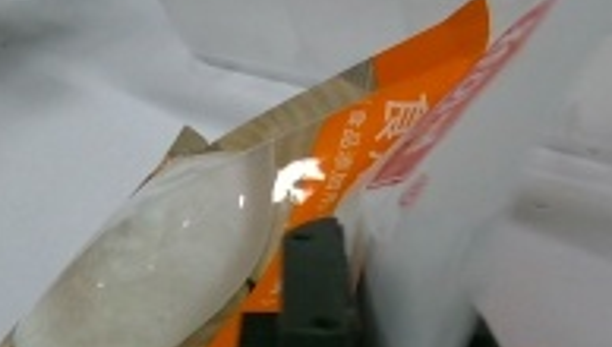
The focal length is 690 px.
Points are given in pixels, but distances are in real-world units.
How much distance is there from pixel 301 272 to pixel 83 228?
0.594 ft

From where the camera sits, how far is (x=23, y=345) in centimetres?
19.5

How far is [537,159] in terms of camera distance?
8.67 inches

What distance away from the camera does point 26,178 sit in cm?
28.8

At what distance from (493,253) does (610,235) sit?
32mm

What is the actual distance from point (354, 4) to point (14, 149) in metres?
0.17

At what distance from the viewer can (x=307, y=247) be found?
101 millimetres

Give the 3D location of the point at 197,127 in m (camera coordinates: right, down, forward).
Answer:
(-0.044, -0.018, 0.281)

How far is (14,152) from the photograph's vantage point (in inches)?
11.99

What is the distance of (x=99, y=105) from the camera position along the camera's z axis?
1.027 feet

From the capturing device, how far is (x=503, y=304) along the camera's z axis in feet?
0.61

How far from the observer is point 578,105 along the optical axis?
198 millimetres

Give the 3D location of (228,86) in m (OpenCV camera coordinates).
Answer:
(-0.033, -0.036, 0.296)
